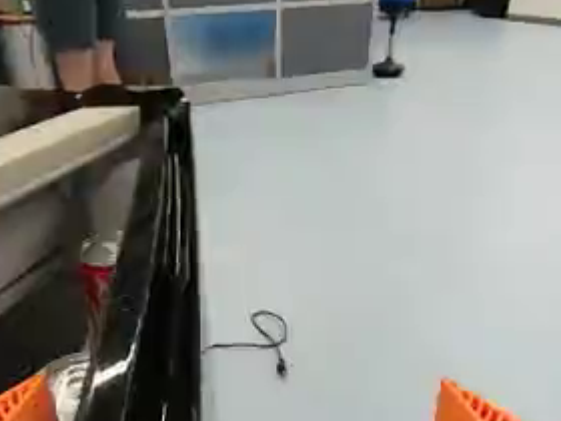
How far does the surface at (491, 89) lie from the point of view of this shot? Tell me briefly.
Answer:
Roughly 4.16 m.
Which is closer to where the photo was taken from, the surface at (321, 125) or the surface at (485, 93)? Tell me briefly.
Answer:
Should be the surface at (321, 125).
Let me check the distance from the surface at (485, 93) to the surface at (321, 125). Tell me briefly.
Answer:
~1.53 m
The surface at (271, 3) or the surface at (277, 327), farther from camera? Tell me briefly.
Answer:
Probably the surface at (271, 3).
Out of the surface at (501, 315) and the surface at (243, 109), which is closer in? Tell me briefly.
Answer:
The surface at (501, 315) is closest.
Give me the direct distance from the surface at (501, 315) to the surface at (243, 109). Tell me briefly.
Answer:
Just about 2.73 m.
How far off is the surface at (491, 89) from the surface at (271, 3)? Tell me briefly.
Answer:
I get 1.88 m.
